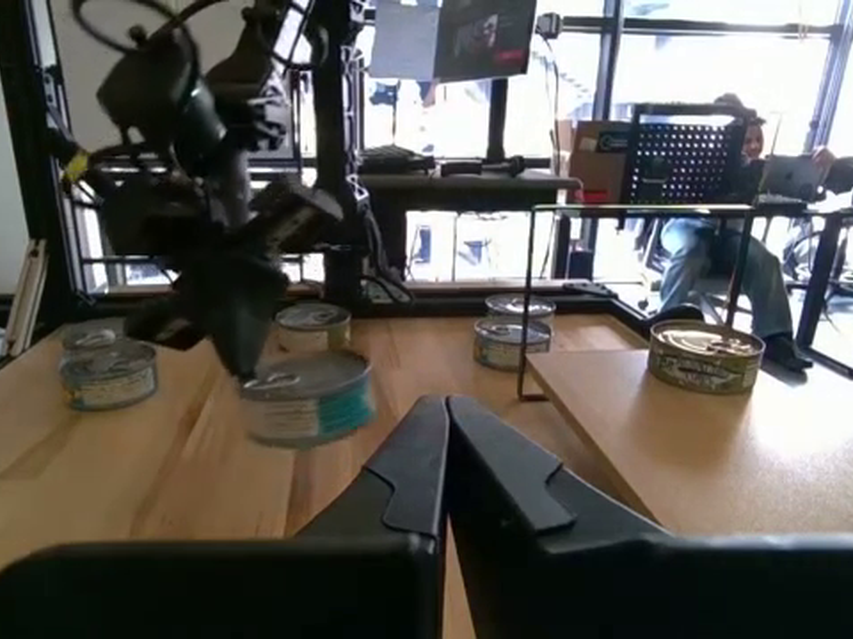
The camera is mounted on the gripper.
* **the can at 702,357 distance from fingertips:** 16.5 inches
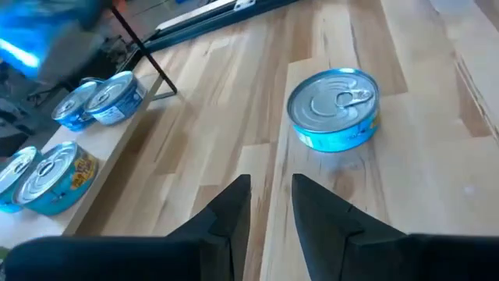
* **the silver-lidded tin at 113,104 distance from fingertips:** 12.4 inches
